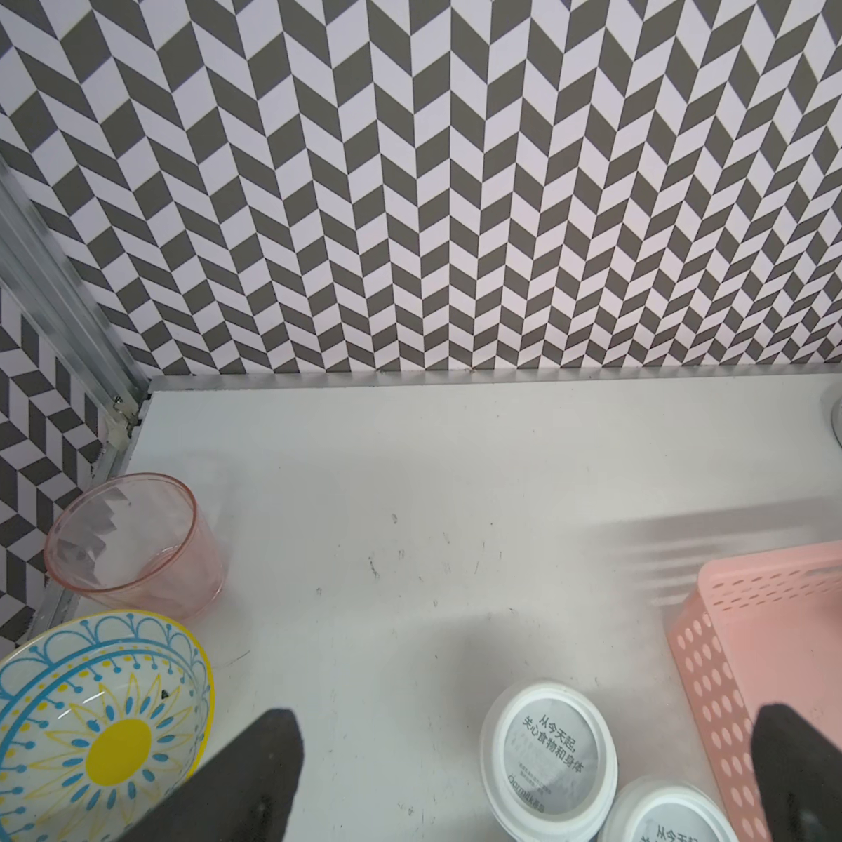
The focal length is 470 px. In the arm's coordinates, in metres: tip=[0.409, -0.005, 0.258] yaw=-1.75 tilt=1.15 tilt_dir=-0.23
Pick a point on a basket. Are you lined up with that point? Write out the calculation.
Basket: pixel (782, 624)
Where the gripper would land if lowered vertically: (448, 804)
Offset right in the picture ≈ 0.256 m
Offset up in the picture ≈ 0.110 m
Picture right, in the arm's axes = (cos(yaw), sin(yaw)) = (cos(-1.75), sin(-1.75)) = (-0.178, -0.984)
Picture up, in the arm's axes = (-sin(yaw), cos(yaw)) = (0.984, -0.178)
Move = offset right × picture right + offset up × picture up = 0.256 × (-0.178, -0.984) + 0.110 × (0.984, -0.178) = (0.063, -0.271) m
Target = tip + move = (0.409, -0.005) + (0.063, -0.271) = (0.472, -0.276) m
Length of the move = √(0.063² + (-0.271)²) = 0.278 m
Lined up (within 0.02 m)? 0.278 ≥ 0.02, so no
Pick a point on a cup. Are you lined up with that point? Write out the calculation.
Cup: pixel (118, 518)
Where the gripper would land if lowered vertically: (448, 804)
Offset right in the picture ≈ -0.231 m
Offset up in the picture ≈ 0.142 m
Picture right, in the arm's axes = (cos(yaw), sin(yaw)) = (cos(-1.75), sin(-1.75)) = (-0.178, -0.984)
Picture up, in the arm's axes = (-sin(yaw), cos(yaw)) = (0.984, -0.178)
Move = offset right × picture right + offset up × picture up = -0.231 × (-0.178, -0.984) + 0.142 × (0.984, -0.178) = (0.181, 0.202) m
Target = tip + move = (0.409, -0.005) + (0.181, 0.202) = (0.590, 0.197) m
Length of the move = √(0.181² + 0.202²) = 0.271 m
Lined up (within 0.02 m)? 0.271 ≥ 0.02, so no
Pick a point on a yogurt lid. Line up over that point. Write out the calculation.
Yogurt lid: pixel (661, 811)
Where the gripper would land if lowered vertically: (448, 804)
Offset right in the picture ≈ 0.103 m
Offset up in the picture ≈ -0.006 m
Picture right, in the arm's axes = (cos(yaw), sin(yaw)) = (cos(-1.75), sin(-1.75)) = (-0.178, -0.984)
Picture up, in the arm's axes = (-sin(yaw), cos(yaw)) = (0.984, -0.178)
Move = offset right × picture right + offset up × picture up = 0.103 × (-0.178, -0.984) + (-0.006) × (0.984, -0.178) = (-0.024, -0.100) m
Target = tip + move = (0.409, -0.005) + (-0.024, -0.100) = (0.385, -0.105) m
Length of the move = √((-0.024)² + (-0.100)²) = 0.103 m
Already lined up (within 0.02 m)? 0.103 ≥ 0.02, so no
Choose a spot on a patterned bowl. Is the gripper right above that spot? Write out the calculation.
Patterned bowl: pixel (76, 732)
Where the gripper would land if lowered vertically: (448, 804)
Offset right in the picture ≈ -0.215 m
Offset up in the picture ≈ 0.029 m
Picture right, in the arm's axes = (cos(yaw), sin(yaw)) = (cos(-1.75), sin(-1.75)) = (-0.178, -0.984)
Picture up, in the arm's axes = (-sin(yaw), cos(yaw)) = (0.984, -0.178)
Move = offset right × picture right + offset up × picture up = -0.215 × (-0.178, -0.984) + 0.029 × (0.984, -0.178) = (0.067, 0.206) m
Target = tip + move = (0.409, -0.005) + (0.067, 0.206) = (0.476, 0.201) m
Length of the move = √(0.067² + 0.206²) = 0.217 m
Lined up (within 0.02 m)? 0.217 ≥ 0.02, so no
